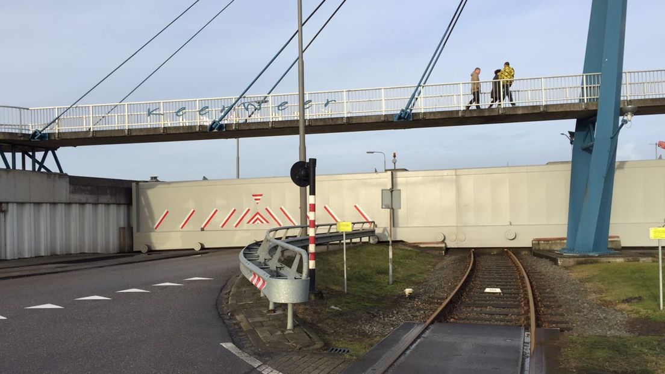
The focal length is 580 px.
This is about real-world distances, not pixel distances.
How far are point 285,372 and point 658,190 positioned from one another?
21.9 metres

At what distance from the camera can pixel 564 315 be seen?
10.3 m

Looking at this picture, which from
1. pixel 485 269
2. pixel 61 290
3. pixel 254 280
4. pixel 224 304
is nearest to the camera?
pixel 254 280

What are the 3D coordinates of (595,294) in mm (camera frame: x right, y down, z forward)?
(5811, 2376, 12844)

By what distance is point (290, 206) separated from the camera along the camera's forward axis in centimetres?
2772

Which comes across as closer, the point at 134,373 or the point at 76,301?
the point at 134,373

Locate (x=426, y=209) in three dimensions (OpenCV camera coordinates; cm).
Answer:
(422, 102, 2616)

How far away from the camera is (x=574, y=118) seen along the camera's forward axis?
68.3 ft

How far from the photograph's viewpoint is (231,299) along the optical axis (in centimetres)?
1112

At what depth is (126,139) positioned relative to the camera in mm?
24703

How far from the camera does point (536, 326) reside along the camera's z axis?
9172mm

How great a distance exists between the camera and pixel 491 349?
300 inches

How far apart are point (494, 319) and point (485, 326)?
81cm

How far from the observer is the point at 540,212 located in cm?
2477

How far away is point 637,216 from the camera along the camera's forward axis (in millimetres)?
23641

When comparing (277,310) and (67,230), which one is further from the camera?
(67,230)

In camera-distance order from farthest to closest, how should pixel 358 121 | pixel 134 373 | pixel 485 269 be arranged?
pixel 358 121, pixel 485 269, pixel 134 373

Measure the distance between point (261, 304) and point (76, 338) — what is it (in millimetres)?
3275

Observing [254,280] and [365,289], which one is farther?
[365,289]

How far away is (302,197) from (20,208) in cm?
1491

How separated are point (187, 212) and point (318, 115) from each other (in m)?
10.6

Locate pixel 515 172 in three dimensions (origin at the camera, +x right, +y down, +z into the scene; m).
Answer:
(7.94, -0.61, 25.14)

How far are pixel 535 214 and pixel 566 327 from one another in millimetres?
16342
